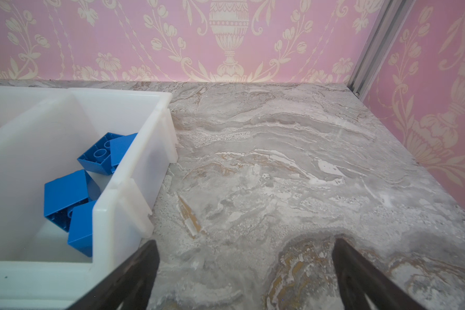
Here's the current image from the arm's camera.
the blue legos at 66,191 axial distance ahead of gripper - 68 millimeters
the blue legos at 66,191 left/right of gripper - left
